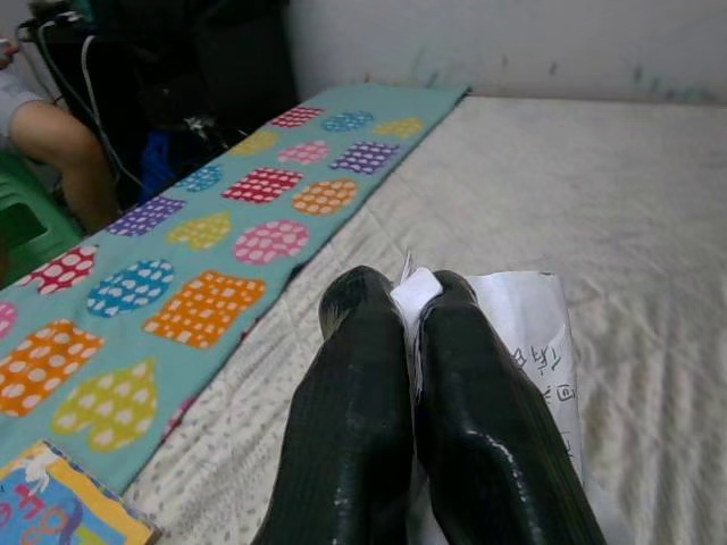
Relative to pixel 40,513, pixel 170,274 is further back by 30.9 cm.
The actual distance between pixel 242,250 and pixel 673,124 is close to 90.3 cm.
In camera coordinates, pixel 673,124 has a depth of 95.2 cm.
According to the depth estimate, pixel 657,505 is 38.8 cm from the camera.
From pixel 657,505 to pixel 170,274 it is 69.5 cm.
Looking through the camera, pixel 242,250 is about 78.1 cm away.
